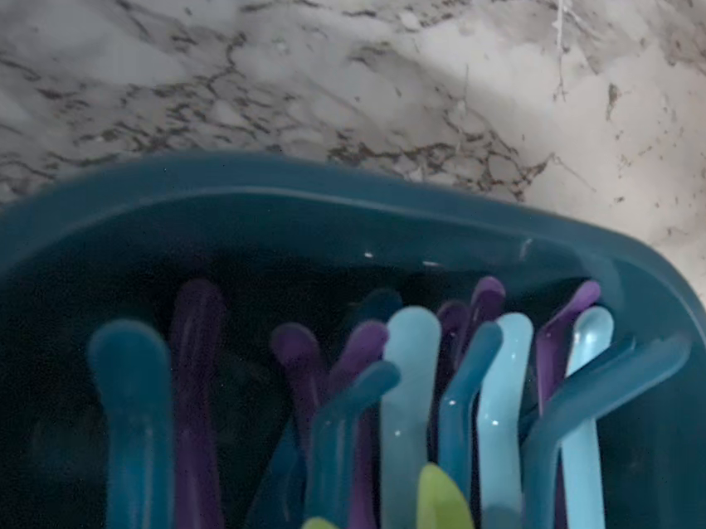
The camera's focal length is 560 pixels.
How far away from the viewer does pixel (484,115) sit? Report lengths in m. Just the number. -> 0.183
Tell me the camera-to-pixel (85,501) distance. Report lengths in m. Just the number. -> 0.134
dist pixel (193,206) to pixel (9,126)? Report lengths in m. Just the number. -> 0.068
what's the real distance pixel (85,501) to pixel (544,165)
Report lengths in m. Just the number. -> 0.156
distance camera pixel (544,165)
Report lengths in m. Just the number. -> 0.190
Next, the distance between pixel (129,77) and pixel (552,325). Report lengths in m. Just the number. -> 0.110
